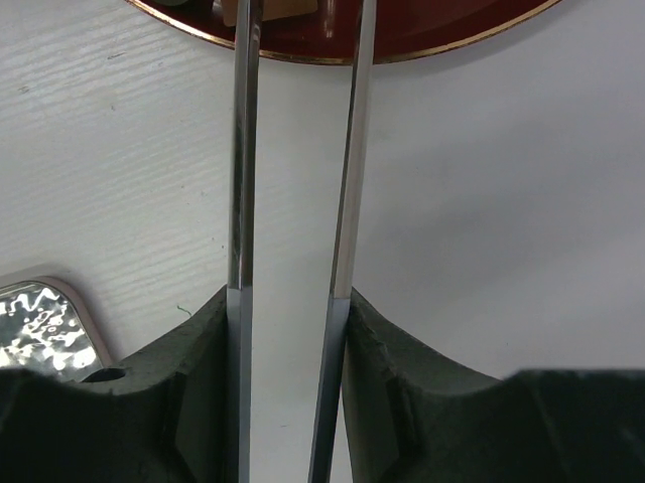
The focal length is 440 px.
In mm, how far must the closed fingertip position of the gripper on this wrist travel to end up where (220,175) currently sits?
78

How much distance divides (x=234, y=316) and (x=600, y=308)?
206 millimetres

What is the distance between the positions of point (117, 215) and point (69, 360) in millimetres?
83

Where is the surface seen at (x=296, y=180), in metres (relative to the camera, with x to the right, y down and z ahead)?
(-0.012, -0.028, 0.202)

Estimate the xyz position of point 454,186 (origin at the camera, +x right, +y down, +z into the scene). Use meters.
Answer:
(0.061, -0.026, 0.210)

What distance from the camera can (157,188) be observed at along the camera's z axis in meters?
0.20

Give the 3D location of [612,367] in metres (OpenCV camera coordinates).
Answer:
(0.158, 0.069, 0.248)

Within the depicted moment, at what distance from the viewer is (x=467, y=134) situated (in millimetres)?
203

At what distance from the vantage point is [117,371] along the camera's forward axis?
0.07 metres

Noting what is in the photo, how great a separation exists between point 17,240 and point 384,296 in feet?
0.60

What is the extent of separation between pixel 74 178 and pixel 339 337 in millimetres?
151

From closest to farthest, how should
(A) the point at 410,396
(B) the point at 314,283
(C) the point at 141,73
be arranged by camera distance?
(A) the point at 410,396 → (C) the point at 141,73 → (B) the point at 314,283

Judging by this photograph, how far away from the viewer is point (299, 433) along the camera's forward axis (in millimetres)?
244

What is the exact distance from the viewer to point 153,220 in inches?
7.95

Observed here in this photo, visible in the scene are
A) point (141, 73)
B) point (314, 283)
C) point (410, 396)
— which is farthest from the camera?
point (314, 283)

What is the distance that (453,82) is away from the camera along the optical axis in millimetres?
196

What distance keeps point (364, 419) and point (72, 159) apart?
6.90 inches

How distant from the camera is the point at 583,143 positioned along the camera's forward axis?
0.21 m

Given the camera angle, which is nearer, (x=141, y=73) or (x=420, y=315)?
(x=141, y=73)

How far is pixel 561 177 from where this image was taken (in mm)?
213

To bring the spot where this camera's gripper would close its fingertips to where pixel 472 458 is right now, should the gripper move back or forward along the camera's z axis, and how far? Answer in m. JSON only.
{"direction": "back", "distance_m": 0.104}

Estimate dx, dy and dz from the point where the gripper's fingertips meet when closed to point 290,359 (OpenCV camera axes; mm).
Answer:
(-5, 45, 81)

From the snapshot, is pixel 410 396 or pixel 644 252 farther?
pixel 644 252

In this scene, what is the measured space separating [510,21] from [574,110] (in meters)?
0.06

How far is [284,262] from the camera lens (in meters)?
0.21

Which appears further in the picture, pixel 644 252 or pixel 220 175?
pixel 644 252

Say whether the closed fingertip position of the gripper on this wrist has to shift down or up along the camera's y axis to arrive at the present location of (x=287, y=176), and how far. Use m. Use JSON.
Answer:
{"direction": "up", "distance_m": 0.047}
